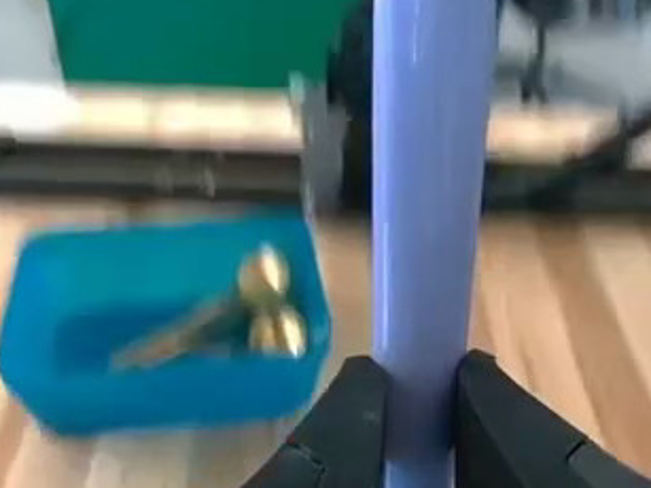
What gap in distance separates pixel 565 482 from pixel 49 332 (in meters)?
0.385

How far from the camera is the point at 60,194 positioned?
58.4cm

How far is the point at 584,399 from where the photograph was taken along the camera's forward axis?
444mm

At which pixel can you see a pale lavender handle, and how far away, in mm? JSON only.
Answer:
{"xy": [429, 181], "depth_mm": 91}

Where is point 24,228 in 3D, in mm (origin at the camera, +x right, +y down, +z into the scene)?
(-240, -12, 556)

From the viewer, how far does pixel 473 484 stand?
0.083 meters

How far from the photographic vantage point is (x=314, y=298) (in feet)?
1.467

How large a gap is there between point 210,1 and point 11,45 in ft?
5.465

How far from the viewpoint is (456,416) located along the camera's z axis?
3.64 inches

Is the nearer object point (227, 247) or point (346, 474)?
point (346, 474)

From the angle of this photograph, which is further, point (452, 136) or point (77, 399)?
point (77, 399)

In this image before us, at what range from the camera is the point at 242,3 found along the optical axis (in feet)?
4.808

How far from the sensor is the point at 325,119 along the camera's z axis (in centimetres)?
63.3

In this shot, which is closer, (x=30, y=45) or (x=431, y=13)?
(x=431, y=13)

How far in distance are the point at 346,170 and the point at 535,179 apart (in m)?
0.166

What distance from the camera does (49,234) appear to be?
17.05 inches

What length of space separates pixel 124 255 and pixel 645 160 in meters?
0.481

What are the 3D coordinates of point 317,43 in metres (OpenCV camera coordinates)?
(-0.017, -0.430, 1.497)
